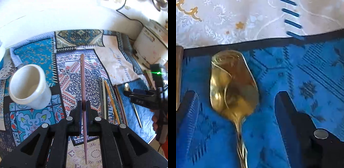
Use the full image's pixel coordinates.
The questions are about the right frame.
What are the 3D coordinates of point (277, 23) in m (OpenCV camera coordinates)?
(0.014, -0.046, 0.145)

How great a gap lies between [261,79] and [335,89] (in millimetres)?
56

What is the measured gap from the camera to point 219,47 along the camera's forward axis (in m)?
0.141

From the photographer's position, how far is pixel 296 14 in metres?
0.146

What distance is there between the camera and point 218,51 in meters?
0.140

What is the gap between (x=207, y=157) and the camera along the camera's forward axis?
132mm

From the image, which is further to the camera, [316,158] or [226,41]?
[226,41]

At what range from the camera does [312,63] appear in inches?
5.58

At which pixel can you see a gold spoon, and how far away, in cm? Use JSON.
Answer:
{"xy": [233, 86], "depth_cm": 12.6}

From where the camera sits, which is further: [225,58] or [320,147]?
[225,58]

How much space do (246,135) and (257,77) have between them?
0.042 m

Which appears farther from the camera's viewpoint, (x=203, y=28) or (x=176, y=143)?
(x=203, y=28)

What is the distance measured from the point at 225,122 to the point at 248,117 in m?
0.017

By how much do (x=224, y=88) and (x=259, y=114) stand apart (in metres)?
0.031

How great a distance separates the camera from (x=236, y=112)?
0.130 m

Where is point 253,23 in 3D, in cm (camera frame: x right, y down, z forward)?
(-0.5, -4.6, 14.4)

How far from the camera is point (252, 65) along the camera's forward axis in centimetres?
14.0

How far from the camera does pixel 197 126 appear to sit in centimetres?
13.4
